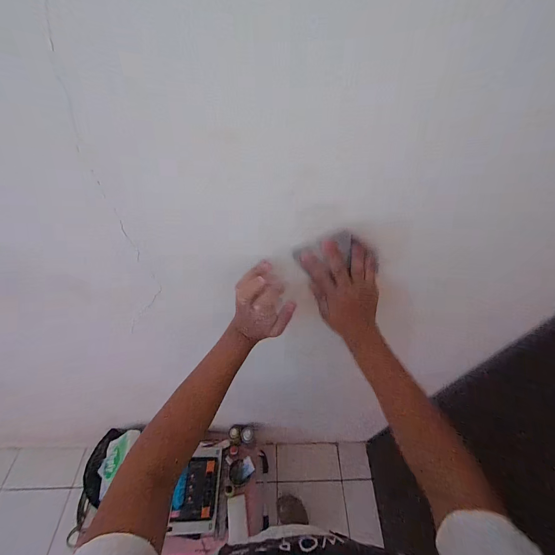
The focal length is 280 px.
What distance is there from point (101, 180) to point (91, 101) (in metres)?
0.115

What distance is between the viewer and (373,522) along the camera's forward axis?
124.2cm

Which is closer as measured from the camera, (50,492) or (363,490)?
(363,490)

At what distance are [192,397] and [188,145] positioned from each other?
0.478m

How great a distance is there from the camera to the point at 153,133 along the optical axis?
1.669 feet

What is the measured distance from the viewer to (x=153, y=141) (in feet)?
1.676

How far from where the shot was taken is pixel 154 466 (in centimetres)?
33.2

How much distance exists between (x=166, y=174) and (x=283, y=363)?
1.315 m

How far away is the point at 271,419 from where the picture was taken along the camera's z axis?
4.947 ft

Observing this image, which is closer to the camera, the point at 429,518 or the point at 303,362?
the point at 429,518

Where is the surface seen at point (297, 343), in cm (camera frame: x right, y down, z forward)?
(12.1, 39.9, 166.0)

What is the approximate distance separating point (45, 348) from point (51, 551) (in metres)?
1.198

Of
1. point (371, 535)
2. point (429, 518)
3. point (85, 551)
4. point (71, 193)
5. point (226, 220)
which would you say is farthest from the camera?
point (85, 551)

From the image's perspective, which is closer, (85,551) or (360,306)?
(360,306)

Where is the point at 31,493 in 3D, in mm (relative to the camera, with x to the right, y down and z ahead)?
(-1245, 1091, 1397)

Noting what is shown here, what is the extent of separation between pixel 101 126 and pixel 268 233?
39.7cm

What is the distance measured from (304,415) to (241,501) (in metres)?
0.567

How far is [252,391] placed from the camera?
5.089 feet

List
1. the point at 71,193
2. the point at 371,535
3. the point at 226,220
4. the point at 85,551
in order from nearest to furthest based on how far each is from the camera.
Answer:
1. the point at 71,193
2. the point at 226,220
3. the point at 371,535
4. the point at 85,551

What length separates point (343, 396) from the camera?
155.7cm

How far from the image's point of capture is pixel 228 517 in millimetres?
1031

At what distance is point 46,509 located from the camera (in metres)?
1.432

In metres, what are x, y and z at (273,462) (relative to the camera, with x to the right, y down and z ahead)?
(-0.020, 0.936, 1.398)
